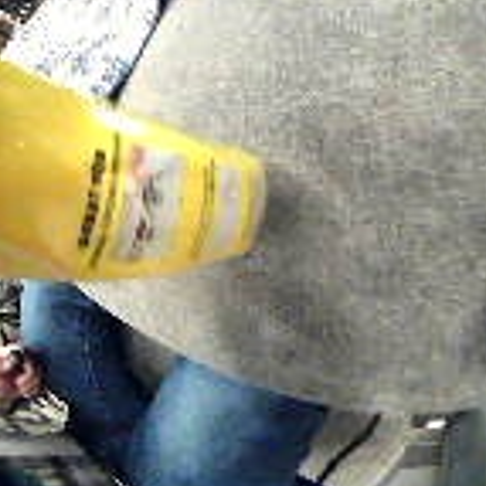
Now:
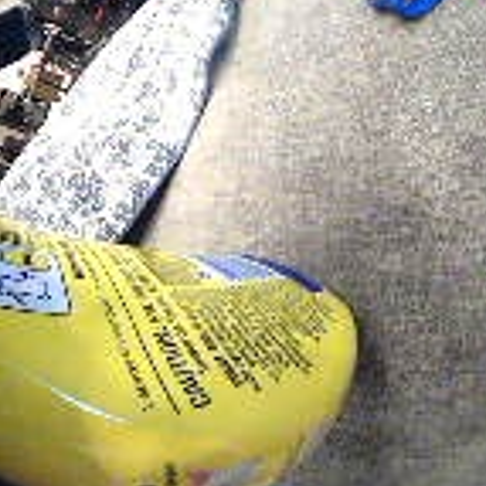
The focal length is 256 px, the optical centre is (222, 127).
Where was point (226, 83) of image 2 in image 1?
[176, 2]
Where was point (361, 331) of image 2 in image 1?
[273, 183]
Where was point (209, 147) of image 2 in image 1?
[156, 56]
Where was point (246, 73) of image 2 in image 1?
out of view
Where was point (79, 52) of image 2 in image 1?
out of view
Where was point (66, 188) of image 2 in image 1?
hidden
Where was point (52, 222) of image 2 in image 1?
hidden
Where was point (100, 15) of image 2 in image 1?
out of view
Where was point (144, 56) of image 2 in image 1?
out of view
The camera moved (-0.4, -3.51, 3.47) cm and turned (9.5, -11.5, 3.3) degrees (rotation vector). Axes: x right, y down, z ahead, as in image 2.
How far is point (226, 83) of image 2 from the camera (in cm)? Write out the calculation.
Same point in image 1: (176, 2)
Lens distortion: too large to triangulate
Estimated depth ≈ 18.7 cm
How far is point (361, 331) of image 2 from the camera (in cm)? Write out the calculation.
Same point in image 1: (273, 183)
Lens distortion: too large to triangulate
Estimated depth ≈ 7.4 cm
